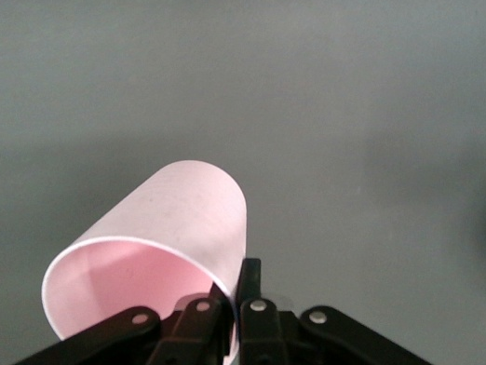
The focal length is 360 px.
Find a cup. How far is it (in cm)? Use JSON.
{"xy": [169, 222], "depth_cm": 12.3}
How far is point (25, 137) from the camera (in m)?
0.402
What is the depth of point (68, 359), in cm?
9.5
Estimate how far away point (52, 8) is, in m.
0.368
